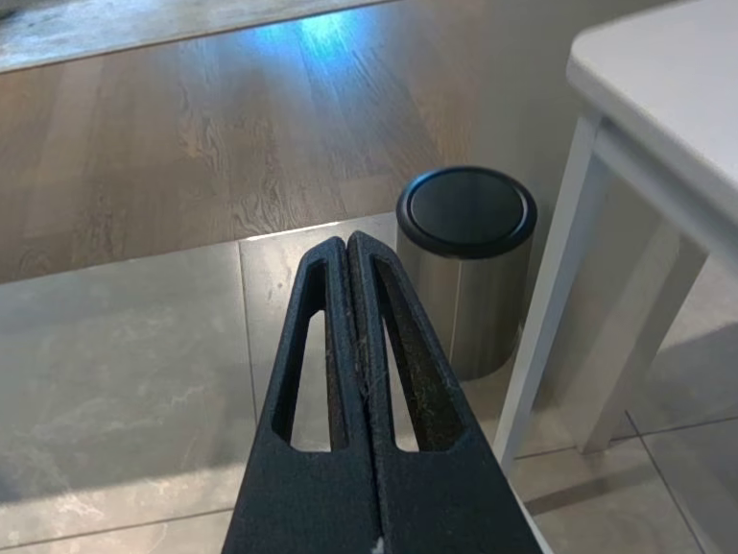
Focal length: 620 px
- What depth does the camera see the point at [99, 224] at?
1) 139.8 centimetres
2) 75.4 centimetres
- 1)
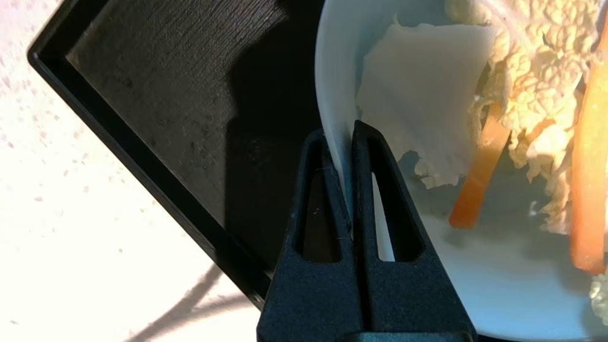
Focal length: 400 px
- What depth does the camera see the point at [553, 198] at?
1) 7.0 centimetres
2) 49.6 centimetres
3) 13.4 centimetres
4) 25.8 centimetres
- 3)
